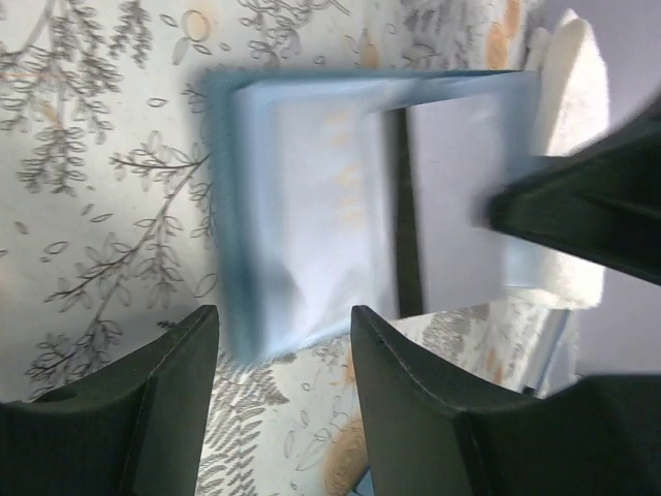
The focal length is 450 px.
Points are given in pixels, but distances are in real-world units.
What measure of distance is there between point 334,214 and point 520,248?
0.278ft

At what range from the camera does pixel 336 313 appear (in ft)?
0.577

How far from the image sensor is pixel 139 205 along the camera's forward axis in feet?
0.414

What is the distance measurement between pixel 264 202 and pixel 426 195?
67mm

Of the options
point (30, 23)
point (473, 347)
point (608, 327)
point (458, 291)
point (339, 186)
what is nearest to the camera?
point (30, 23)

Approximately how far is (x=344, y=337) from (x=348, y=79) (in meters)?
0.121

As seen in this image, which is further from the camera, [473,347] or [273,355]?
[473,347]

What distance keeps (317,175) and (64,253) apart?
0.276 ft

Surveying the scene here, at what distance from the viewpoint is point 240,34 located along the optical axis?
0.480 feet

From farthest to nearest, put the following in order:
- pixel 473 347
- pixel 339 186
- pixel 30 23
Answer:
pixel 473 347, pixel 339 186, pixel 30 23

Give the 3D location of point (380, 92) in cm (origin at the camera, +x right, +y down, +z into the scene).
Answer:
(1.8, -5.6, 16.2)

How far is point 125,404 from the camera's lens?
64 mm

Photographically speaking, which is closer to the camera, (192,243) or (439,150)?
(192,243)

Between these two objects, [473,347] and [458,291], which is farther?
[473,347]

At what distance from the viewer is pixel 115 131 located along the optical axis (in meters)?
0.118

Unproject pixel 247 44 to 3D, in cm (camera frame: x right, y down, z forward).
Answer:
(-2.8, -6.9, 14.9)

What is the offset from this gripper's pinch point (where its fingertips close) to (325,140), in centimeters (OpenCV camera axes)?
(1.3, -5.8, 0.7)

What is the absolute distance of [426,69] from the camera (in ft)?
0.809

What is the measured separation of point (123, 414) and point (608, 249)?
189 mm

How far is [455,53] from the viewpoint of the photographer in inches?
10.69

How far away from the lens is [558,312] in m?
0.600

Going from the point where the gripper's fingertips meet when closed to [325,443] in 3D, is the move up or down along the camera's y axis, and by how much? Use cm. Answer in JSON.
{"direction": "down", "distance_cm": 7.8}

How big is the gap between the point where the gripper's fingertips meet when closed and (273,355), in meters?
0.025

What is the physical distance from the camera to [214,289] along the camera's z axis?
0.500ft

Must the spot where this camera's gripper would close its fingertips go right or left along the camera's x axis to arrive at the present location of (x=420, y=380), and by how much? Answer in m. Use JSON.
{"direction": "right", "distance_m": 0.032}

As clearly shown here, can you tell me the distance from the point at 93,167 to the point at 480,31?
10.57 inches

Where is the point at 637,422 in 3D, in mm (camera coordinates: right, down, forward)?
(23, 13, 35)
